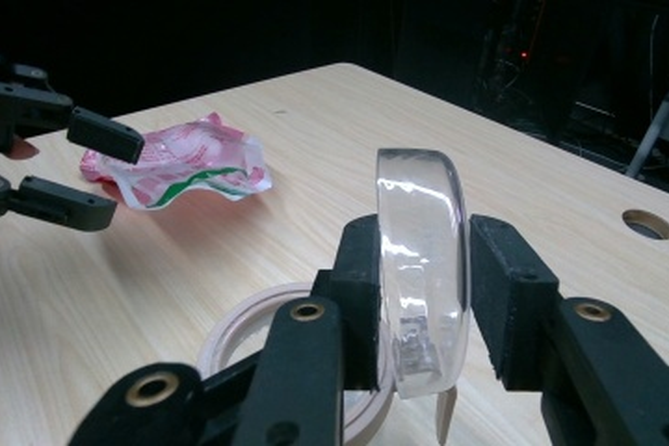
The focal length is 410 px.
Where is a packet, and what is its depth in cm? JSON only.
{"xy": [199, 155], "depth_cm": 36.8}
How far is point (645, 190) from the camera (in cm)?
46.2
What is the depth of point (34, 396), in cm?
23.2
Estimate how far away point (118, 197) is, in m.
0.379
